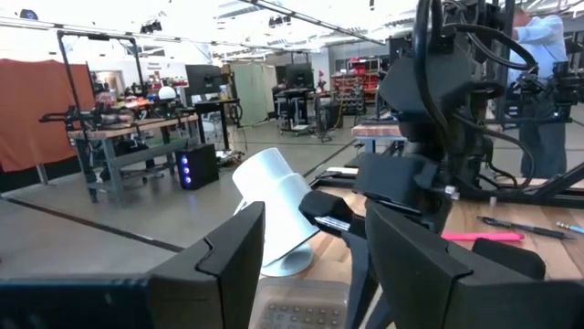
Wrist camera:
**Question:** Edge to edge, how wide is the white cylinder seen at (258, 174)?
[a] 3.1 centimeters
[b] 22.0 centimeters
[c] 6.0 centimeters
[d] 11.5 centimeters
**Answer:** c

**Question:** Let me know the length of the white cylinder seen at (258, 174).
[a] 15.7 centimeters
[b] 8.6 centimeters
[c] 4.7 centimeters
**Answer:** b

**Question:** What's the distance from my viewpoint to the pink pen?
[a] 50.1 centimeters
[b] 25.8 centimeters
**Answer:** a

